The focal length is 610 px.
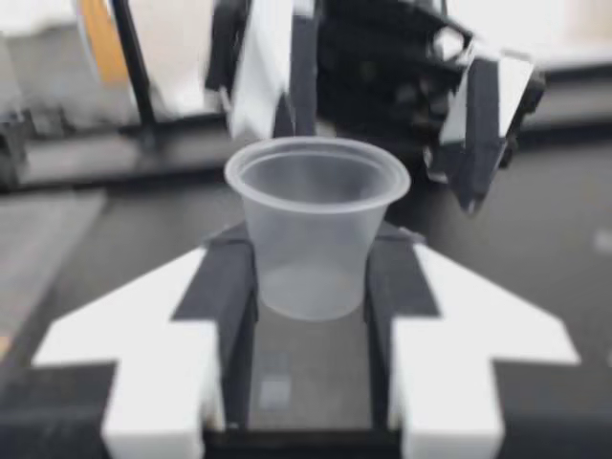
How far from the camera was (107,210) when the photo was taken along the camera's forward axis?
0.663m

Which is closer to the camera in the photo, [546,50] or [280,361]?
[280,361]

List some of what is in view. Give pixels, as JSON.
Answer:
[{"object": "cup", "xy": [316, 225]}]

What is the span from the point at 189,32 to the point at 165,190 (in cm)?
28.7

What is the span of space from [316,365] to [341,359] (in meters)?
0.017

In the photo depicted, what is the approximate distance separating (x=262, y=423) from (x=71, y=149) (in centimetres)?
61.6

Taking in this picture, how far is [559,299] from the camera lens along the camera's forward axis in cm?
42.2

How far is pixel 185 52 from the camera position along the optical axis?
86.0 cm

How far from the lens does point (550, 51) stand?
885 mm

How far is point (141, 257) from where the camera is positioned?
22.05 inches

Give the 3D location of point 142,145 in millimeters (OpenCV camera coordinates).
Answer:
(-217, -125, 821)

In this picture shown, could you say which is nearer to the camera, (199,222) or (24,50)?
(199,222)

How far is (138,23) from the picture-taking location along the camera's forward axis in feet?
2.708

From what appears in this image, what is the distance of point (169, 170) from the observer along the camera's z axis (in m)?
0.693

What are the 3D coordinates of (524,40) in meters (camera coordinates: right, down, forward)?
(0.332, -0.297, 0.912)

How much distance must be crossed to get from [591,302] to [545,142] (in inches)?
11.01

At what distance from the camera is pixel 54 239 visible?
619 millimetres

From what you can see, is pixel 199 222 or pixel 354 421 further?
pixel 199 222
